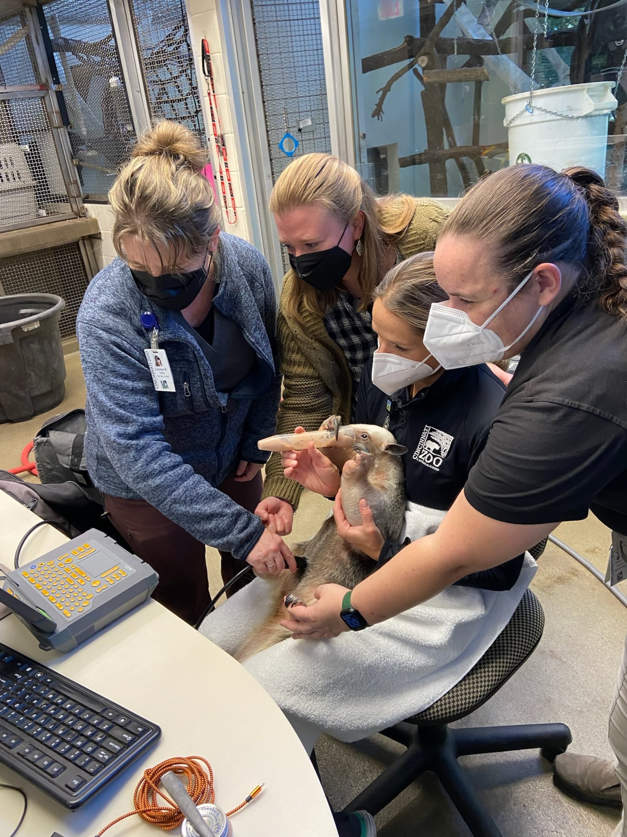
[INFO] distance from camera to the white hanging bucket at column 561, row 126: 2.12 meters
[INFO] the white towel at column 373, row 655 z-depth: 1.19 meters
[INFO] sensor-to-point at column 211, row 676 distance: 1.04 meters
